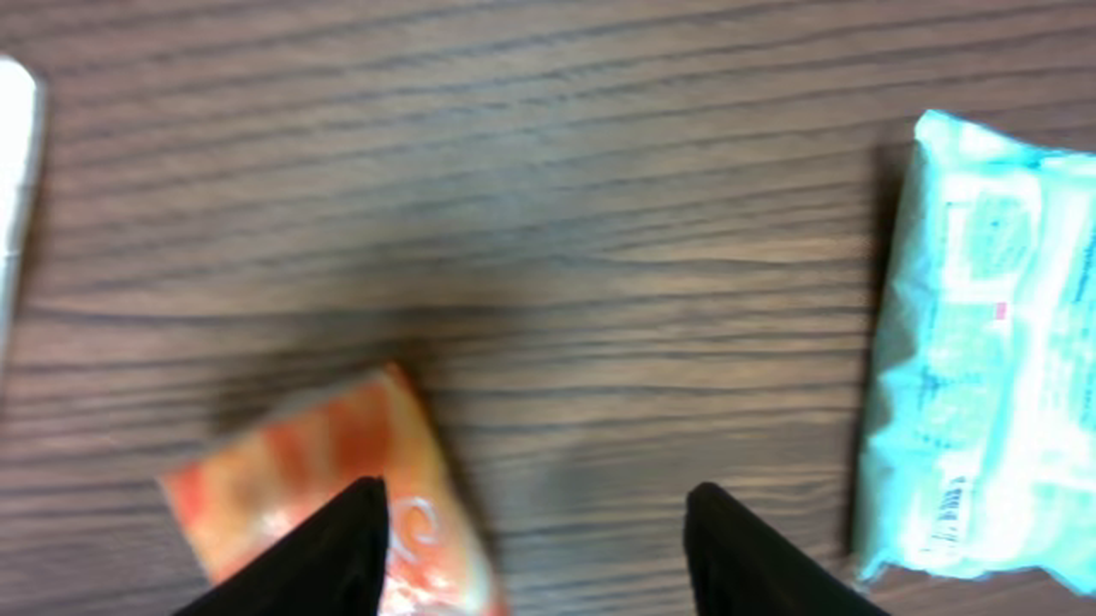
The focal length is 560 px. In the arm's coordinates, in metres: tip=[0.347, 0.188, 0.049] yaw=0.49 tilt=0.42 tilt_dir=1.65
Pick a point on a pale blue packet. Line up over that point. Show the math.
Pale blue packet: pixel (976, 493)
Spot straight below the gripper: (507, 428)
Gap right in the image ≈ 0.123 m
Gap up in the image ≈ -0.017 m
Image right, in the arm's axes = (cos(yaw), sin(yaw)) = (cos(0.49), sin(0.49)) = (0.882, 0.471)
Image up, in the arm's axes = (-sin(yaw), cos(yaw)) = (-0.471, 0.882)
Move = gap right × image right + gap up × image up = 0.123 × (0.882, 0.471) + (-0.017) × (-0.471, 0.882) = (0.116, 0.043) m
Target = tip + move = (0.347, 0.188) + (0.116, 0.043) = (0.463, 0.231) m
Distance to move = √(0.116² + 0.043²) = 0.124 m
Lined up before moving (within 0.02 m)? 0.124 ≥ 0.02, so no
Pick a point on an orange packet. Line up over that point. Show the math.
Orange packet: pixel (252, 488)
Spot straight below the gripper: (507, 428)
Gap right in the image ≈ -0.055 m
Gap up in the image ≈ -0.003 m
Image right, in the arm's axes = (cos(yaw), sin(yaw)) = (cos(0.49), sin(0.49)) = (0.882, 0.471)
Image up, in the arm's axes = (-sin(yaw), cos(yaw)) = (-0.471, 0.882)
Move = gap right × image right + gap up × image up = -0.055 × (0.882, 0.471) + (-0.003) × (-0.471, 0.882) = (-0.047, -0.029) m
Target = tip + move = (0.347, 0.188) + (-0.047, -0.029) = (0.300, 0.159) m
Distance to move = √((-0.047)² + (-0.029)²) = 0.055 m
Lined up before moving (within 0.02 m)? 0.055 ≥ 0.02, so no
